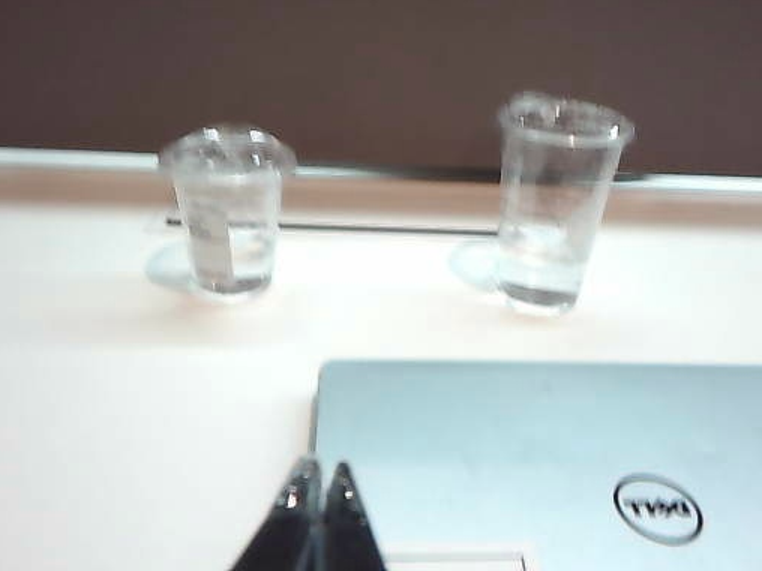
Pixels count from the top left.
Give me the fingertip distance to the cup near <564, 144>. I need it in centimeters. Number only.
38.8
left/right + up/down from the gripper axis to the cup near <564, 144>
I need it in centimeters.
12.0 right, then 10.0 down
